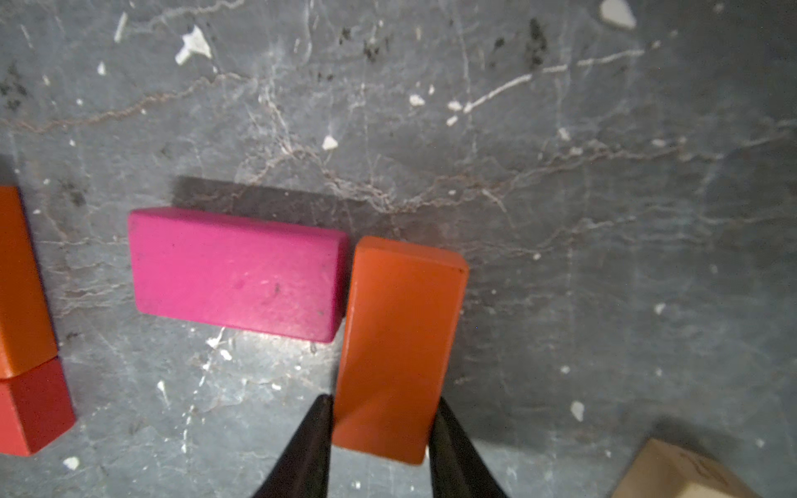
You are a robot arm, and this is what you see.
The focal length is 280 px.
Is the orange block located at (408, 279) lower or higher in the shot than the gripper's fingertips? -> higher
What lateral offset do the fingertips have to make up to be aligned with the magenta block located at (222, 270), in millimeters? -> left 46 mm
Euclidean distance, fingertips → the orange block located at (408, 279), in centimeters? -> 5 cm
